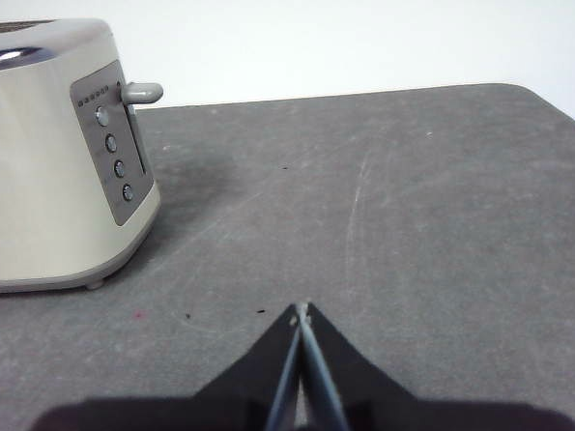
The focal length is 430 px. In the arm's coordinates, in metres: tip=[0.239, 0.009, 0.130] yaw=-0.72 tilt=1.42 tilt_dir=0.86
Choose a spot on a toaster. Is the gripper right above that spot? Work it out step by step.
Toaster: at (52, 154)
Spot straight below the gripper: below the image
Offset right in the image ≈ -0.162 m
Offset up in the image ≈ 0.179 m
Image right, in the arm's axes = (cos(yaw), sin(yaw)) = (cos(-0.72), sin(-0.72)) = (0.752, -0.659)
Image up, in the arm's axes = (-sin(yaw), cos(yaw)) = (0.659, 0.752)
Move = offset right × image right + offset up × image up = -0.162 × (0.752, -0.659) + 0.179 × (0.659, 0.752) = (-0.004, 0.241) m
New position = tip + move = (0.239, 0.009) + (-0.004, 0.241) = (0.235, 0.250) m
Length of the move = √((-0.004)² + 0.241²) = 0.241 m
Lined up (within 0.02 m)? 0.241 ≥ 0.02, so no
